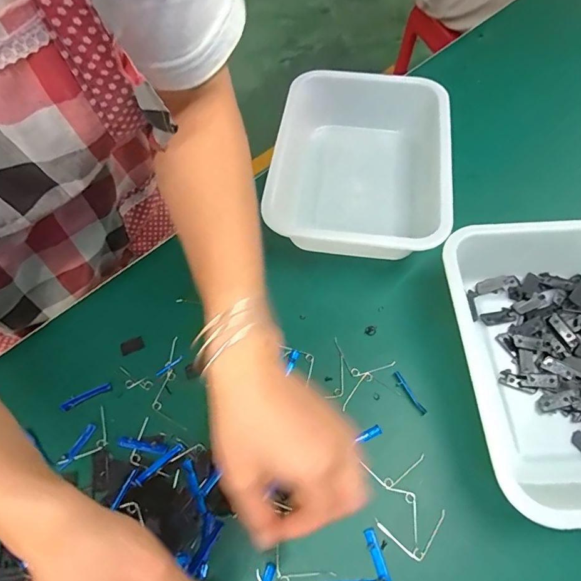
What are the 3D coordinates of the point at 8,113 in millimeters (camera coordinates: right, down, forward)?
(-139, -87, 207)

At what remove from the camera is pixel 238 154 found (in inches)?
11.99

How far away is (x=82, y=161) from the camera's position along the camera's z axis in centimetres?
25.5

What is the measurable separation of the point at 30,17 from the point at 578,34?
0.887m

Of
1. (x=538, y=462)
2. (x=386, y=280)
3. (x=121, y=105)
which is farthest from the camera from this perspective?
(x=386, y=280)

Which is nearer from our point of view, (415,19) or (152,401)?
(152,401)

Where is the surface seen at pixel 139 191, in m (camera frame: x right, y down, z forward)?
(-0.155, -0.101, 0.426)

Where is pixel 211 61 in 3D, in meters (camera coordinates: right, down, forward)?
(-0.052, -0.151, 0.274)

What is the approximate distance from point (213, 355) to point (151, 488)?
0.527 feet

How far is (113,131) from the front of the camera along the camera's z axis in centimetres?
25.1

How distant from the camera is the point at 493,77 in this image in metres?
0.921

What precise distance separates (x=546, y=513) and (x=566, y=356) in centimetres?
15.9

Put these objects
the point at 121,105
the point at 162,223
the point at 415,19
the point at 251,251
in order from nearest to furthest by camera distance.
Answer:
the point at 121,105 < the point at 251,251 < the point at 162,223 < the point at 415,19

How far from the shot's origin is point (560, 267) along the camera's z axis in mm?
405

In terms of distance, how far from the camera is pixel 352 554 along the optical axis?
12.31 inches

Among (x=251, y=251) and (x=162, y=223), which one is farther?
(x=162, y=223)

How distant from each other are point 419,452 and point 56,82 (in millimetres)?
359

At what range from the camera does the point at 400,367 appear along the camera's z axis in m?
0.380

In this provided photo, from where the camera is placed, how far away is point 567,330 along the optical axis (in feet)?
1.234

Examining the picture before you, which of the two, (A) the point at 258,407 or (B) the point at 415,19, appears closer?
(A) the point at 258,407

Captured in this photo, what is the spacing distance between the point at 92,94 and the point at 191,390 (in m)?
0.256

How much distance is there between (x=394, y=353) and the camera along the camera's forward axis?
1.269 ft

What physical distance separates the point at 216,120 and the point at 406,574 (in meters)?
0.369
